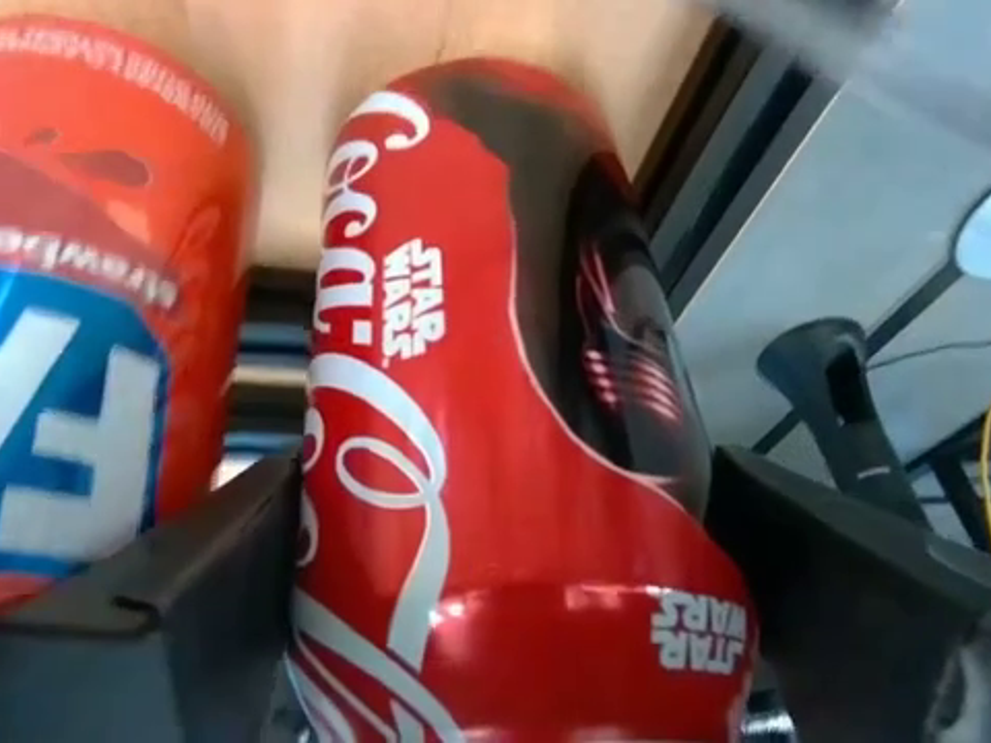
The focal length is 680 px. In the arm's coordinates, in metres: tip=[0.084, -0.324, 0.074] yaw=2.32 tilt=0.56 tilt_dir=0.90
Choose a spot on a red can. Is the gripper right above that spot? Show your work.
Red can: at (494, 413)
Spot straight below the gripper: (457, 183)
Gap right in the picture ≈ -0.005 m (measured parallel to the ground, though from here the point appears right of the landing spot)
Gap up in the picture ≈ 0.029 m (measured parallel to the ground, though from here the point appears below the landing spot)
Picture right, in the arm's axes = (cos(yaw), sin(yaw)) = (cos(2.32), sin(2.32)) = (-0.681, 0.732)
Picture up, in the arm's axes = (-sin(yaw), cos(yaw)) = (-0.732, -0.681)
Move = gap right × picture right + gap up × picture up = -0.005 × (-0.681, 0.732) + 0.029 × (-0.732, -0.681) = (-0.018, -0.023) m
Goal = tip + move = (0.084, -0.324) + (-0.018, -0.023) = (0.066, -0.347) m
Length of the move = √((-0.018)² + (-0.023)²) = 0.029 m
Lined up (within 0.02 m)? 0.029 ≥ 0.02, so no
